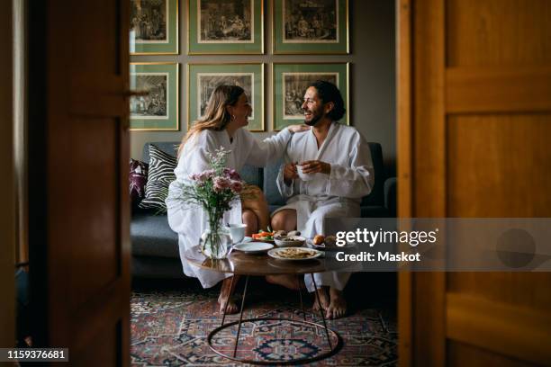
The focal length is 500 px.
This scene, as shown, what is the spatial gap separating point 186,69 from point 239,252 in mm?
2144

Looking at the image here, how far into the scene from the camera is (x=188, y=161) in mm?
3244

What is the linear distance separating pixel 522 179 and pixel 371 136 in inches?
114

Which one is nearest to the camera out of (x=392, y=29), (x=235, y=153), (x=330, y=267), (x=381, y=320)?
(x=330, y=267)

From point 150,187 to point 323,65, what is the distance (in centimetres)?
171

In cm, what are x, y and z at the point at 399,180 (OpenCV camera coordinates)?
(35, -1, 142)

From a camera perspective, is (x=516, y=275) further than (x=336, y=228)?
No

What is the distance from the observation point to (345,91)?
4121 mm

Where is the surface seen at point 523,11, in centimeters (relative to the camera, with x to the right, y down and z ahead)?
(63, -44, 127)

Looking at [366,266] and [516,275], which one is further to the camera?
[366,266]

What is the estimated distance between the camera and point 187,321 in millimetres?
2814

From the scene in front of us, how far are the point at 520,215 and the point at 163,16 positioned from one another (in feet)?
11.8

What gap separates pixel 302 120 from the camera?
4.13 m

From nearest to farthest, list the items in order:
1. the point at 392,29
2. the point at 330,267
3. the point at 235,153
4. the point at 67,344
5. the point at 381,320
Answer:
the point at 67,344, the point at 330,267, the point at 381,320, the point at 235,153, the point at 392,29

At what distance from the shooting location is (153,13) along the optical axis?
4.18 meters

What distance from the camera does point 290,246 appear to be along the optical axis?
8.54ft

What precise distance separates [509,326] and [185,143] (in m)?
2.42

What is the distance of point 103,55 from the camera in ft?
4.75

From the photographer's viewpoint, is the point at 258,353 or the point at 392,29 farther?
the point at 392,29

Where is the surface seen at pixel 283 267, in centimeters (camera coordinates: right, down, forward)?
(3, 38, 227)

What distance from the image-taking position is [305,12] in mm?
4113

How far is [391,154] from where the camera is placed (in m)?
4.18

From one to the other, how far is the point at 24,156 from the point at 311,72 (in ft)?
7.52
